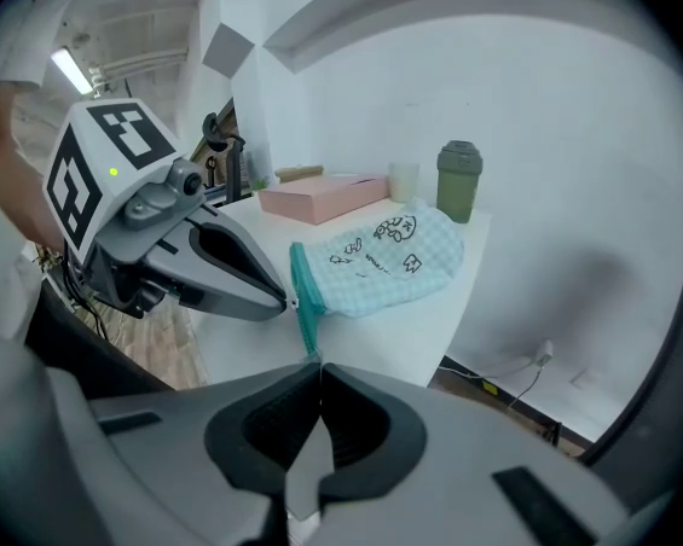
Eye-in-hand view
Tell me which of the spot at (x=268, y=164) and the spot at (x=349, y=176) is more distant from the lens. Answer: It would be the spot at (x=268, y=164).
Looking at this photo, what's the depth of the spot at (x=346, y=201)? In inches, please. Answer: I'd say 15.2 inches.
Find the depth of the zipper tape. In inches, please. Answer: Estimated at 5.7 inches.
